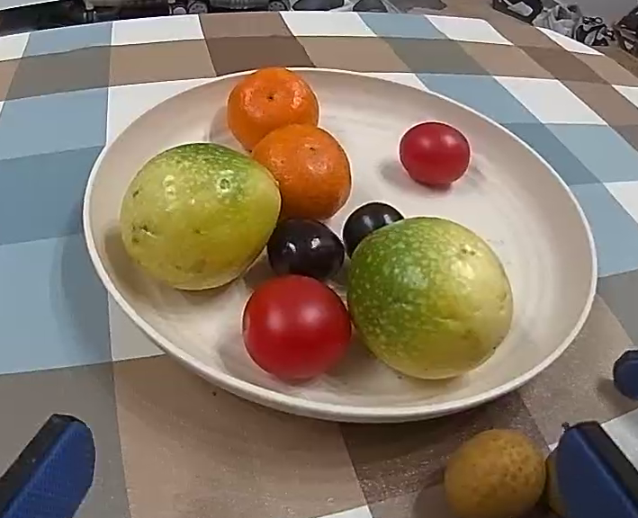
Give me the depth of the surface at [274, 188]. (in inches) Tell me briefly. The estimated depth of the surface at [274, 188] from the camera is 8.1 in.
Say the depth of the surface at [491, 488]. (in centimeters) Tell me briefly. Relative to the camera, the surface at [491, 488] sits at a depth of 14.8 cm.
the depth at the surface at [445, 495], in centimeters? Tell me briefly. The surface at [445, 495] has a depth from the camera of 17.1 cm.
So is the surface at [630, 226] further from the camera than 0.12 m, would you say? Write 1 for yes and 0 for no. 1
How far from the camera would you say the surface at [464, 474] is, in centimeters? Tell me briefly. The surface at [464, 474] is at a depth of 15.5 cm.
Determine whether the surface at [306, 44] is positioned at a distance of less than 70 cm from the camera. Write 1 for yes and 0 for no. 1
